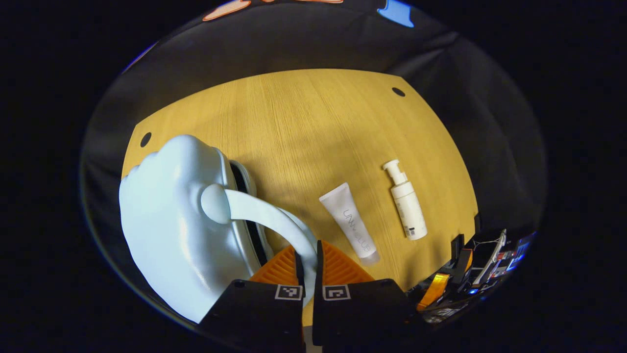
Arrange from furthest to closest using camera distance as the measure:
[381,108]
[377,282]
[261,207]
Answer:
[381,108], [261,207], [377,282]

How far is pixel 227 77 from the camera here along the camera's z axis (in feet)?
1.08

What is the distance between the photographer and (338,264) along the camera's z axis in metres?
0.10

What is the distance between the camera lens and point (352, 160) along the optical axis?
29.7 cm

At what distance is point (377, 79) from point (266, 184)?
0.56 meters

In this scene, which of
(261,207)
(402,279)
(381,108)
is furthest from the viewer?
(381,108)

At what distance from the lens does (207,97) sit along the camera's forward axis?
0.32 meters

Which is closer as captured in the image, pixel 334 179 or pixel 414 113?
pixel 334 179

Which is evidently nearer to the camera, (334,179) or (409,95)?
(334,179)

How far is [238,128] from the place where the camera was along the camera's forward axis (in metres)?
0.29

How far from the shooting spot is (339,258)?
111mm

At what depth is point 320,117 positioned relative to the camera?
0.32 meters

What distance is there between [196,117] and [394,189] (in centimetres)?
49.2

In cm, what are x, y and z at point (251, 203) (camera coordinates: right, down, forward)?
(-5.3, 2.3, 12.8)

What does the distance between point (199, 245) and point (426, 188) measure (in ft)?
1.43

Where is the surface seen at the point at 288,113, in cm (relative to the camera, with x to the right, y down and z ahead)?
(-5.1, -16.8, 31.4)

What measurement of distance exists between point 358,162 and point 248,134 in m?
0.23

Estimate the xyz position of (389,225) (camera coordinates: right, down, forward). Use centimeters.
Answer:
(15.0, 10.0, 26.6)

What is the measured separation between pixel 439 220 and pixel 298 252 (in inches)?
14.79

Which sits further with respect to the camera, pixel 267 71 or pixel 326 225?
pixel 267 71

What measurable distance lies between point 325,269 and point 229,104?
0.42 metres

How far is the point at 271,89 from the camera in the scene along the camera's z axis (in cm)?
33.7

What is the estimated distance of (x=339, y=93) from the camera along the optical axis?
1.178ft
